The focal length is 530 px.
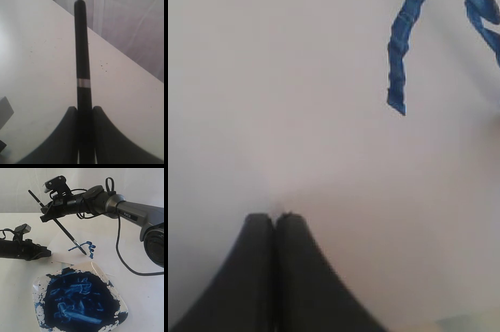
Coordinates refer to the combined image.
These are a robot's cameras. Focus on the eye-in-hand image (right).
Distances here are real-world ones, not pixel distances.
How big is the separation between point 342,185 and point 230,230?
0.130ft

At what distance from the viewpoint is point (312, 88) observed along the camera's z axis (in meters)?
0.155

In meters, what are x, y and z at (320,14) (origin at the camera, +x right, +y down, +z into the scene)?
(-0.004, -0.049, 0.170)

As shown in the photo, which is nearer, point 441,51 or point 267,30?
point 267,30

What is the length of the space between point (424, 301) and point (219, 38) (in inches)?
3.68

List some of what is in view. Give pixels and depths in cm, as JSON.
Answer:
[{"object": "paper", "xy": [269, 72], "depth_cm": 15.1}, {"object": "triangle", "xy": [441, 20], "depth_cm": 21.7}]

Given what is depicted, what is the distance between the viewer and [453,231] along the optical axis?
0.576 ft

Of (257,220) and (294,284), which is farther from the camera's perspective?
(257,220)

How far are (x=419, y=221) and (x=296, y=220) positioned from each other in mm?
64

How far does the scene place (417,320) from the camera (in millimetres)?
153

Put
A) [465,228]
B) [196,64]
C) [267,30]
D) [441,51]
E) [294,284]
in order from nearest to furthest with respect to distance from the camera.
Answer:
[294,284], [196,64], [267,30], [465,228], [441,51]

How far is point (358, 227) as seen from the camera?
151 mm

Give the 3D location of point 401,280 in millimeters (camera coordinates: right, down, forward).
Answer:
(18, 31, 155)

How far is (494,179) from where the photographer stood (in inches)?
7.82

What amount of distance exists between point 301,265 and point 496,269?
0.344 feet

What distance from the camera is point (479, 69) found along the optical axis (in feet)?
0.723

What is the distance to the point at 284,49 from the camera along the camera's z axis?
0.516 ft

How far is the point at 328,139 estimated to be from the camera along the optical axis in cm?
15.4
